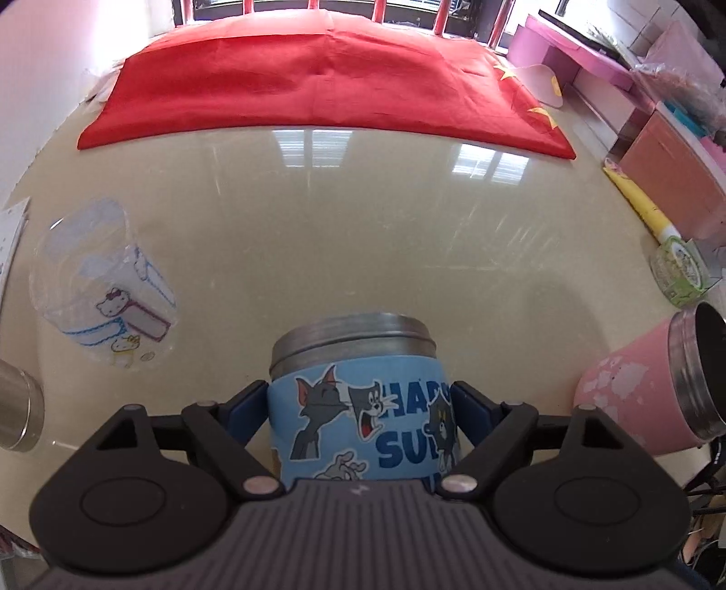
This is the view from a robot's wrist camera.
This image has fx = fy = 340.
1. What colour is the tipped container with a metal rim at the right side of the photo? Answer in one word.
Pink
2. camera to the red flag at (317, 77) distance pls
Estimated at 35.7 cm.
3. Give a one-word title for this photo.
Tabletop
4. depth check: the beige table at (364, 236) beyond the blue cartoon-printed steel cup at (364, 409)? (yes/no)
yes
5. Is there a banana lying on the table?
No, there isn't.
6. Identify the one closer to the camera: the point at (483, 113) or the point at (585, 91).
The point at (483, 113) is in front.
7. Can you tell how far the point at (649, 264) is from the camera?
I'd estimate 29.7 cm.
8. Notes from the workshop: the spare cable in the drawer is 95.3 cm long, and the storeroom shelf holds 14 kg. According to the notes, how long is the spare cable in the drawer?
The spare cable is 95.3 cm long.
